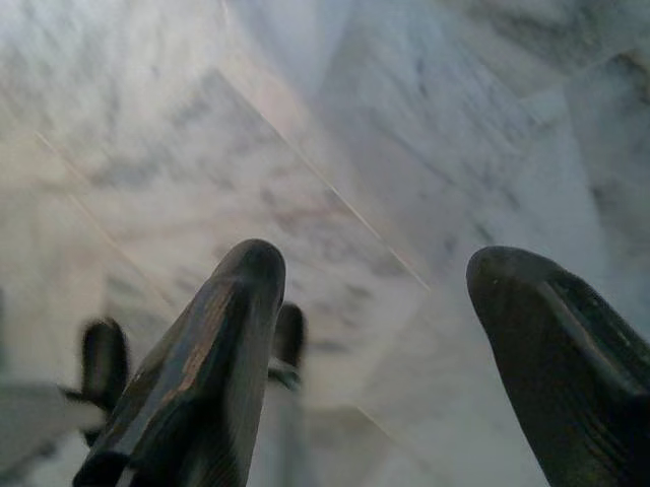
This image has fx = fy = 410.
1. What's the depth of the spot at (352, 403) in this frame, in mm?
628 mm from the camera.
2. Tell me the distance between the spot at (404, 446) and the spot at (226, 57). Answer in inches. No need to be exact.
About 27 in.
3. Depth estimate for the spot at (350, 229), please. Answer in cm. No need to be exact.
About 65 cm from the camera.
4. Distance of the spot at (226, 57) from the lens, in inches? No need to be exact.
It's 26 in away.
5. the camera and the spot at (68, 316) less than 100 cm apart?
yes
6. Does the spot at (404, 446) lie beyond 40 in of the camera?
no
